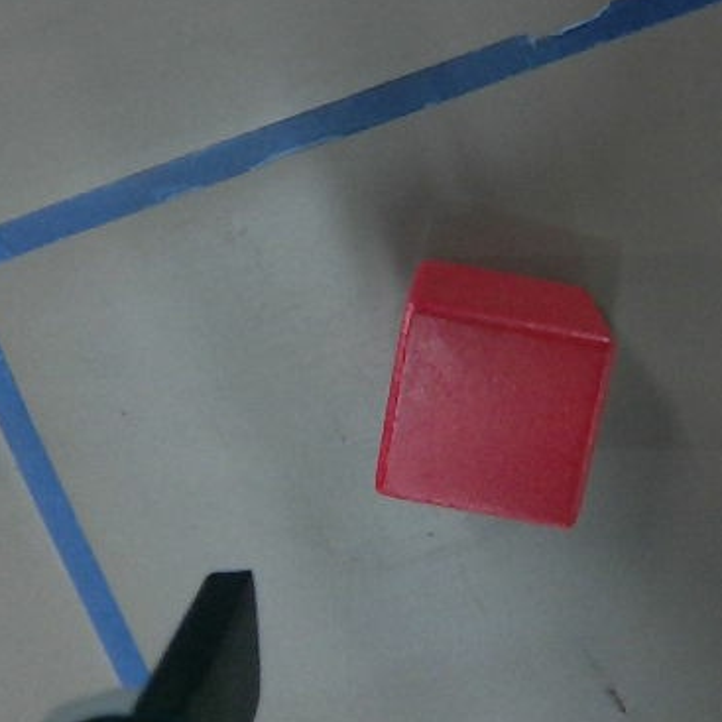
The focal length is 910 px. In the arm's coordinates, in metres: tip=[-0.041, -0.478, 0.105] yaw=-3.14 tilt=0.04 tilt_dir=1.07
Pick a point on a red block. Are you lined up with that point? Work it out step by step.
Red block: pixel (502, 355)
Spot straight below the gripper: (517, 472)
Offset right in the picture ≈ -0.003 m
Offset up in the picture ≈ 0.028 m
Picture right, in the arm's axes = (cos(yaw), sin(yaw)) = (cos(-3.14), sin(-3.14)) = (-1.000, -0.002)
Picture up, in the arm's axes = (-sin(yaw), cos(yaw)) = (0.002, -1.000)
Move = offset right × picture right + offset up × picture up = -0.003 × (-1.000, -0.002) + 0.028 × (0.002, -1.000) = (0.003, -0.028) m
Goal = tip + move = (-0.041, -0.478) + (0.003, -0.028) = (-0.038, -0.506) m
Distance to move = √(0.003² + (-0.028)²) = 0.028 m
Lined up (within 0.02 m)? 0.028 ≥ 0.02, so no
